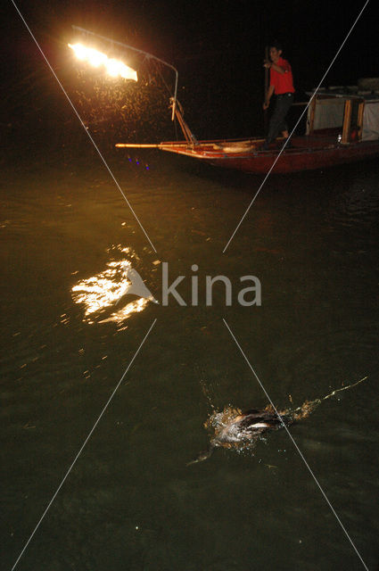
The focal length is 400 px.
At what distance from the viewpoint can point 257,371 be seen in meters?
4.48

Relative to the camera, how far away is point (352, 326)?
5.20 m

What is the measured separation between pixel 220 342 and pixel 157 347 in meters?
0.80

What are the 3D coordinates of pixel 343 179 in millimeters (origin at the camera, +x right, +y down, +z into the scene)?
(4715, -3230, 12164)

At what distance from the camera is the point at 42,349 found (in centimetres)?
483

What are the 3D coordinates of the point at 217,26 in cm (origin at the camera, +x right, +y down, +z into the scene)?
(149, -1396, 2145)

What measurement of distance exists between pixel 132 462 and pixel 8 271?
4.43 m

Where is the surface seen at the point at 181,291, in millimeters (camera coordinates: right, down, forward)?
(-124, 89, 6141)

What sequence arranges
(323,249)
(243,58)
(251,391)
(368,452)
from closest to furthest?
(368,452) → (251,391) → (323,249) → (243,58)

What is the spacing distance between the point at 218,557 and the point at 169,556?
34 centimetres

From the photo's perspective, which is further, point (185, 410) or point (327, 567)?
point (185, 410)

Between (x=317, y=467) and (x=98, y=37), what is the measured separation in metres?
9.07

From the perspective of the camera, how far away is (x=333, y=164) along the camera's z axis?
12.2 meters

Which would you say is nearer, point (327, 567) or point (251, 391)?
point (327, 567)

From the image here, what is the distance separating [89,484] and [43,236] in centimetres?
587

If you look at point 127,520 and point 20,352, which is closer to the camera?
point 127,520

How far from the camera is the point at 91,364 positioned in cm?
461

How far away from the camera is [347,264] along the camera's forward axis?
6.81m

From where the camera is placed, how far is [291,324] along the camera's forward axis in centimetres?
529

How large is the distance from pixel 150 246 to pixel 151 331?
286 cm

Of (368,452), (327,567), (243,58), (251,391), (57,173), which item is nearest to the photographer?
(327,567)

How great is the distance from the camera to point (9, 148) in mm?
16188

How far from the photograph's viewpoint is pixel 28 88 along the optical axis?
22484 mm
